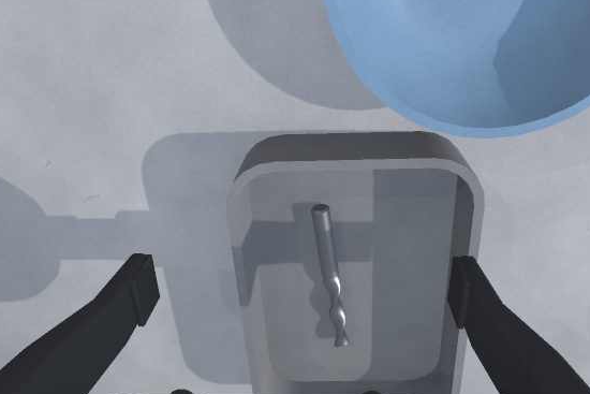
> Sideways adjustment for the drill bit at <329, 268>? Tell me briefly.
Roughly 9 mm to the right.
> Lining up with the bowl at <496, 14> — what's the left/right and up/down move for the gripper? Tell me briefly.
Approximately 57 mm to the right and 79 mm up.
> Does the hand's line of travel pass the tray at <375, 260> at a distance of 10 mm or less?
no
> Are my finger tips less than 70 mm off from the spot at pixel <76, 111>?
no
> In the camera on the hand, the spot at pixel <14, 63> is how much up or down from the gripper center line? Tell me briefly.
Offset is 64 mm up.
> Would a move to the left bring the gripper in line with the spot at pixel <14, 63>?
yes
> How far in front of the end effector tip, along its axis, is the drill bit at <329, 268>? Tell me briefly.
Around 15 mm forward.
